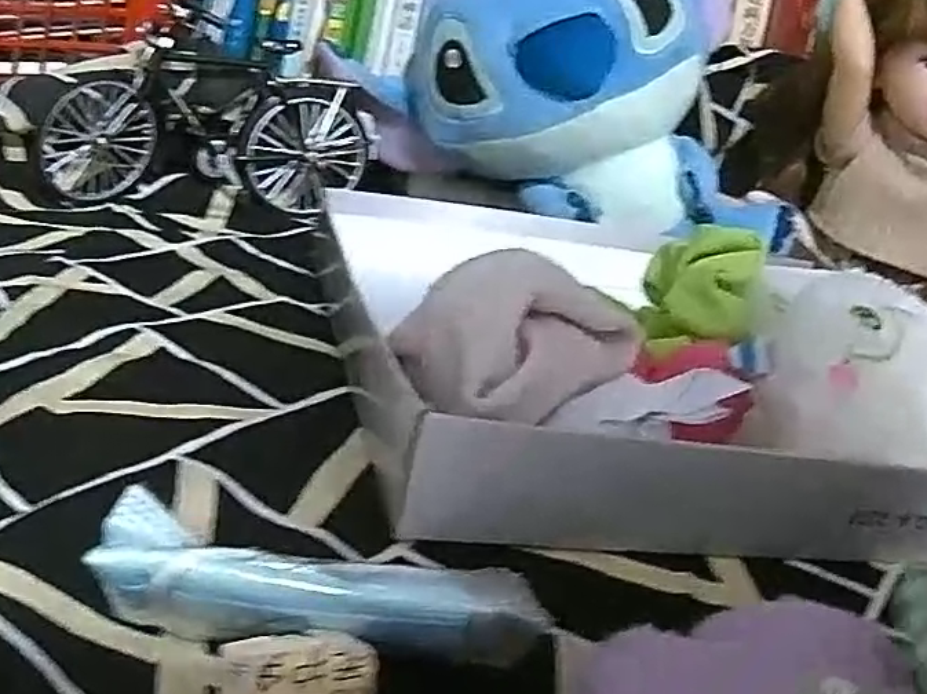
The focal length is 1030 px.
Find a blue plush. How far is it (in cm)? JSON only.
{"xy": [557, 68], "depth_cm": 44.9}
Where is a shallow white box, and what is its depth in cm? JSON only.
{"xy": [752, 517], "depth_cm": 28.4}
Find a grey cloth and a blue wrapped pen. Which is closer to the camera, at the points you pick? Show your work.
Grey cloth: at (518, 329), depth ≈ 27.0 cm
Blue wrapped pen: at (311, 583), depth ≈ 19.3 cm
Depths: 19.3 < 27.0
Answer: blue wrapped pen
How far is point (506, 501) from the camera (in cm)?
26.3
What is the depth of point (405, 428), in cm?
25.7
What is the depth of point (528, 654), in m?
0.235
